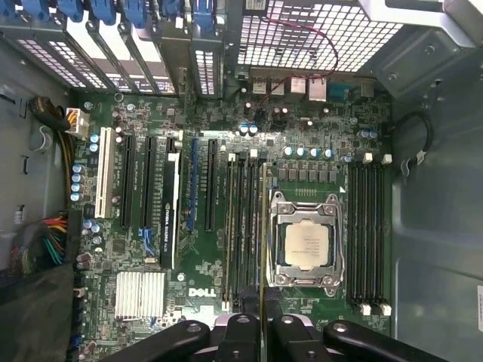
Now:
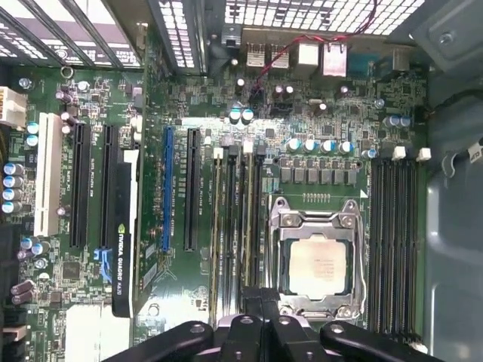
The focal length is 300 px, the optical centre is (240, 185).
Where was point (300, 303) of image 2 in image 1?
[293, 272]
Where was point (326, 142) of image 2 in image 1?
[313, 150]
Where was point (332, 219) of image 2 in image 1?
[317, 208]
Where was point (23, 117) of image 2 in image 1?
[86, 130]
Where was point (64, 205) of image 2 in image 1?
[115, 196]
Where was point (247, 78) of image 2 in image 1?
[252, 102]
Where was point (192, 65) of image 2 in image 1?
[212, 92]
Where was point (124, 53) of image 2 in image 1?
[161, 83]
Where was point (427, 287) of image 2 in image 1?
[393, 261]
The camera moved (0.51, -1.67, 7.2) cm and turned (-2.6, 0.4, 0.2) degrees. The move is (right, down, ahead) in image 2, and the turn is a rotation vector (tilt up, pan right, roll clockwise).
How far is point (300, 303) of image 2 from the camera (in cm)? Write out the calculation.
Match in image 1: (293, 272)
Lens distortion: small
With the camera's turn undone = (293, 272) rotated by (2.6, -0.4, -0.2) degrees = (290, 257)
Shift in y = 257 - 303 = -46 px
Pixels from centre = 257 - 185 = 72 px
Depth = (focal length * move down - pixels from centre * move ahead) / shift = (300 * (-1.67) - 72 * 7.2) / (-46) = (-501 - 518.4) / (-46) = -1019.4 / (-46) = 22.2 cm
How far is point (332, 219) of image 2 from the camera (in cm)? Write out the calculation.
Match in image 1: (317, 208)
Lens distortion: small
With the camera's turn undone = (317, 208) rotated by (2.6, -0.4, -0.2) degrees = (315, 194)
Shift in y = 194 - 219 = -25 px
Pixels from centre = 194 - 185 = 9 px
Depth = (focal length * move down - pixels from centre * move ahead) / shift = (300 * (-1.67) - 9 * 7.2) / (-25) = (-501 - 64.8) / (-25) = -565.8 / (-25) = 22.6 cm
